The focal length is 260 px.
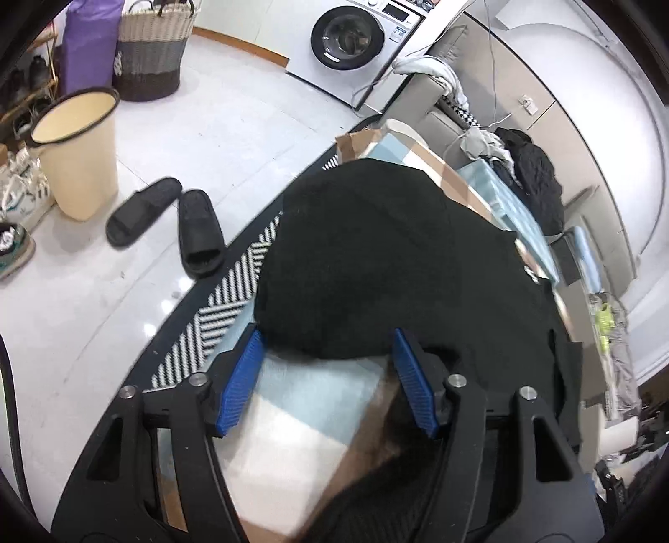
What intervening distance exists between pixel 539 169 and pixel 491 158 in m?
0.503

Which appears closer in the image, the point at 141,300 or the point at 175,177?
the point at 141,300

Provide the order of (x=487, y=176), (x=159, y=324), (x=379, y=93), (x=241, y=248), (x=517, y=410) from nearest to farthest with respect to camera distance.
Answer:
(x=517, y=410) → (x=159, y=324) → (x=241, y=248) → (x=487, y=176) → (x=379, y=93)

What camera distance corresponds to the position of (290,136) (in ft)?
3.936

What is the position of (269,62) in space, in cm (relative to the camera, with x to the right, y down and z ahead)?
(-50.7, -176.9, 173.3)

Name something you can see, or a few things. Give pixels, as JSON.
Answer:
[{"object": "striped mat", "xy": [225, 301]}, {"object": "beige bin", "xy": [75, 150]}, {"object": "wicker basket", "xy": [151, 45]}, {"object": "washing machine", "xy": [351, 37]}]

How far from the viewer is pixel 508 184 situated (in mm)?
1343

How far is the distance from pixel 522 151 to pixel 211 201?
1961mm

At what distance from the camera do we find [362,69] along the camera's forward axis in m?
1.513

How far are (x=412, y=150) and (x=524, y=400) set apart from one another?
0.424 m

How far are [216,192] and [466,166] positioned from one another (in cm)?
149.4

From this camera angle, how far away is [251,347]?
0.316 feet

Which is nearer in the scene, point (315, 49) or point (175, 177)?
point (175, 177)

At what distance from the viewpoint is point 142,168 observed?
2.399ft

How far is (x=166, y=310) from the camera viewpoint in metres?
0.551

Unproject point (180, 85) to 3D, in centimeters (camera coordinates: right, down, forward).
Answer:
(-87.5, -106.1, 108.6)

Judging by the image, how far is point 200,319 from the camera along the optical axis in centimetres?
57.6

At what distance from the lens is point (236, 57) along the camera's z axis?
1576mm
